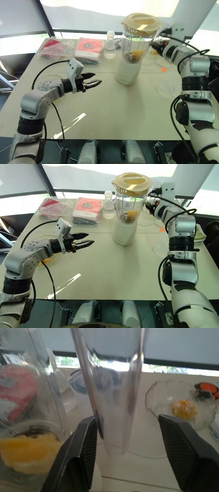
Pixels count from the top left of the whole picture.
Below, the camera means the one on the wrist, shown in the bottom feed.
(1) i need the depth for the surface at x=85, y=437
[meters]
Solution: Close to 0.068 meters.
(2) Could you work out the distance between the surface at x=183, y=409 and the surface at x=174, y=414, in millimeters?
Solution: Best guess: 34 millimeters.
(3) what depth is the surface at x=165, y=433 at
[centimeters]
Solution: It's roughly 8.9 centimeters from the lens.
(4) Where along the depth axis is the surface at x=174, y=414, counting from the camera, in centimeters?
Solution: Somewhere near 35.3 centimeters.
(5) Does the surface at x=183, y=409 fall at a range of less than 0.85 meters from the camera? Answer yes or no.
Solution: Yes.
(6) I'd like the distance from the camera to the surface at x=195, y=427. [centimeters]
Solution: 32.1 centimeters or so.
